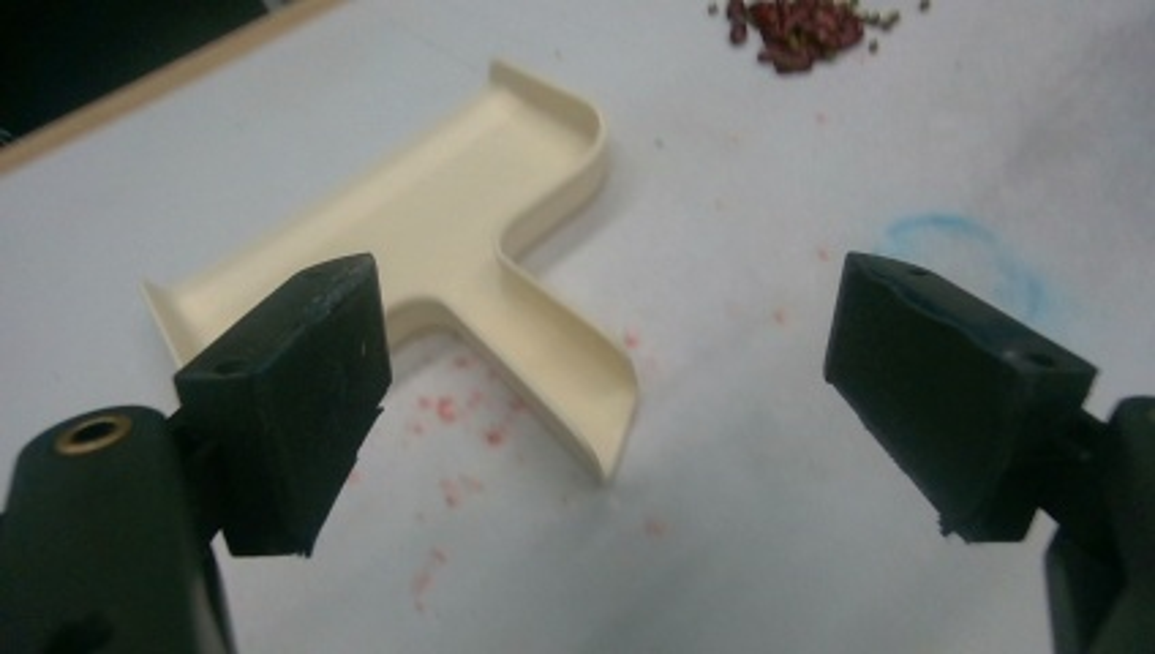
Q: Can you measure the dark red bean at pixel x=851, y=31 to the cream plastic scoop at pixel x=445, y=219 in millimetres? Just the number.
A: 195
